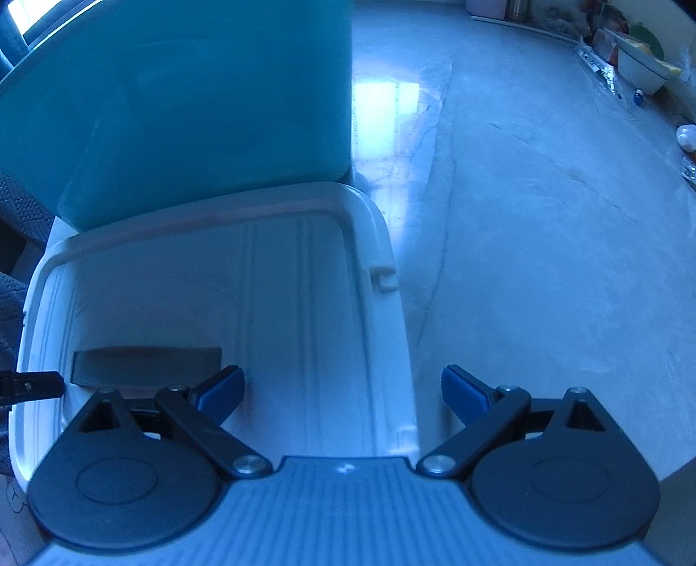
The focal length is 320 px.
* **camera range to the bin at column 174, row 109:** 13 centimetres
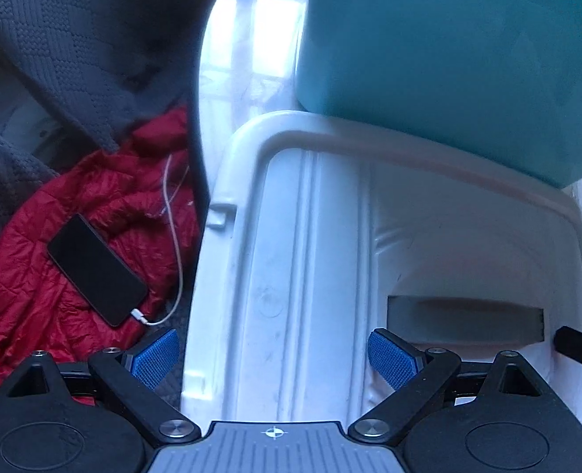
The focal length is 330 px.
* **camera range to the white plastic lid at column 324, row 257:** 16 centimetres
